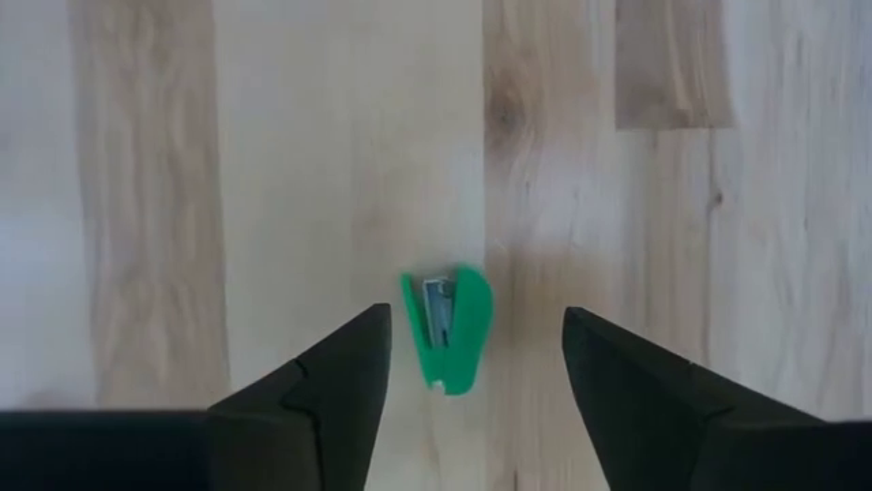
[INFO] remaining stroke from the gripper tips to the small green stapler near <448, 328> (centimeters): 2
